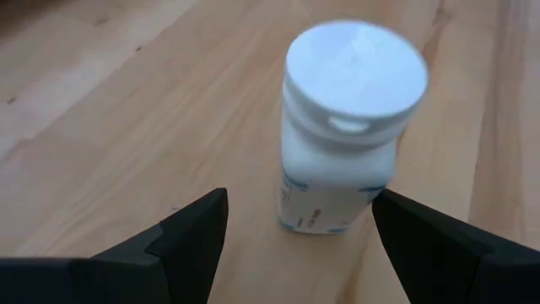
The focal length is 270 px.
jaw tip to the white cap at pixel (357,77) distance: 5.8 cm
